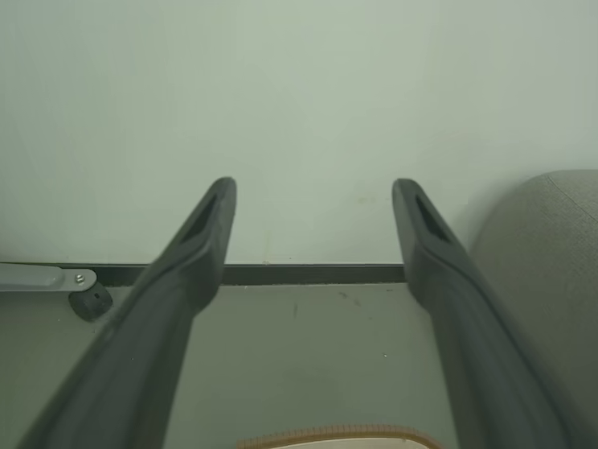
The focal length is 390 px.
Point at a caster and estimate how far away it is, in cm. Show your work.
Position in the image: (90, 301)
Edges: (73, 310), (110, 295)
Size in pixels = sqrt((110 - 73)^2 + (310 - 295)^2) = 40 px
Actual size: about 6.2 cm
Distance from the camera = focal length * actual size / size in pixels = 390 * 6.2 / 40 = 60.5 cm
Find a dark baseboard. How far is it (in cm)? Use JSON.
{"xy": [243, 274], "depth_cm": 74.0}
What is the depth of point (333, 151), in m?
0.630
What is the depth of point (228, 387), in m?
0.583
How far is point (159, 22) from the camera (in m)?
0.484
